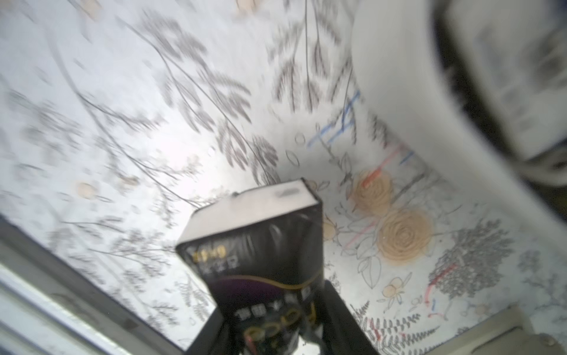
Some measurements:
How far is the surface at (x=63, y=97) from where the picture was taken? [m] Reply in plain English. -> It's 0.104 metres away.
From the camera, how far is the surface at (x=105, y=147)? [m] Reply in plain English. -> About 0.112 metres from the camera.
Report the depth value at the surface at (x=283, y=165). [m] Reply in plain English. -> Somewhere near 0.119 metres.
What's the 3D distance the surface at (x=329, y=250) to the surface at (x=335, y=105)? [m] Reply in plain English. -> Best guess: 0.088 metres.
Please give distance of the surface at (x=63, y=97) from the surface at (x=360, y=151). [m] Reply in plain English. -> Somewhere around 0.164 metres.
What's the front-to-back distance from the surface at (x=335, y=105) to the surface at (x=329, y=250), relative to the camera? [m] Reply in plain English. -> About 0.025 metres.
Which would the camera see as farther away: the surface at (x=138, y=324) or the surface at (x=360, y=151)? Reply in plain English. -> The surface at (x=138, y=324) is the farther one.
